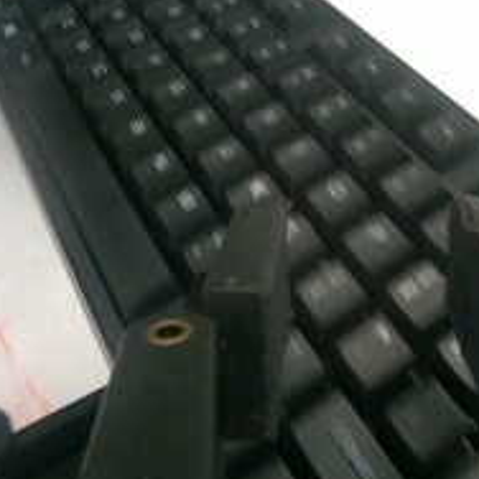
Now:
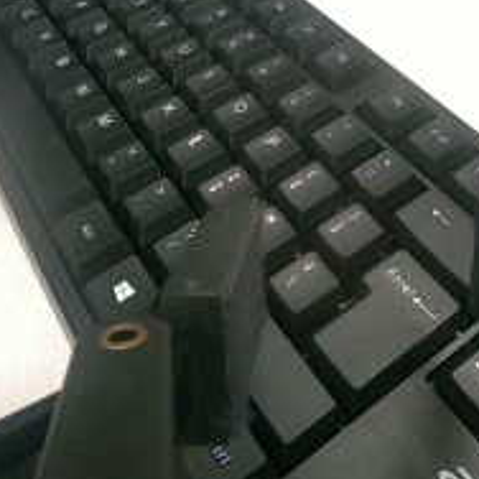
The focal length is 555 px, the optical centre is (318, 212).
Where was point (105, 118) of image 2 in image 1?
[186, 197]
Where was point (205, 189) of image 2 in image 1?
[302, 292]
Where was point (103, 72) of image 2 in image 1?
[180, 141]
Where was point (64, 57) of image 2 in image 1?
[139, 122]
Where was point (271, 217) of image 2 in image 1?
[380, 330]
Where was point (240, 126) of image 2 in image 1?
[337, 212]
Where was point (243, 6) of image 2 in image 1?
[329, 64]
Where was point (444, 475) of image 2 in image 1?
out of view
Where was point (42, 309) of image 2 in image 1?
hidden
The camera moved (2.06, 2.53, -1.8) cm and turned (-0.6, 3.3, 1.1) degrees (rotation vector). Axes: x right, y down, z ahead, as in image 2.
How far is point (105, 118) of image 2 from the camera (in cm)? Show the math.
Match in image 1: (186, 197)
Lens distortion: small
Without the rotation = (186, 197) rotated by (0.6, -3.3, -1.1) degrees = (151, 194)
Parallax in y = 194 - 118 = 76 px
Pixels from centre = 194 - 212 = -18 px
Depth = (focal length * move down - pixels from centre * move ahead) / parallax = (555 * 2.53 - (-18) * (-1.8)) / 76 = (1404.15 - 32.4) / 76 = 1371.75 / 76 = 18.0 cm
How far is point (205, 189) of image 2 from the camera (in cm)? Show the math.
Match in image 1: (302, 292)
Lens distortion: small
Without the rotation = (302, 292) rotated by (0.6, -3.3, -1.1) degrees = (271, 287)
Parallax in y = 287 - 189 = 98 px
Pixels from centre = 287 - 212 = 75 px
Depth = (focal length * move down - pixels from centre * move ahead) / parallax = (555 * 2.53 - 75 * (-1.8)) / 98 = (1404.15 - (-135)) / 98 = 1539.15 / 98 = 15.7 cm
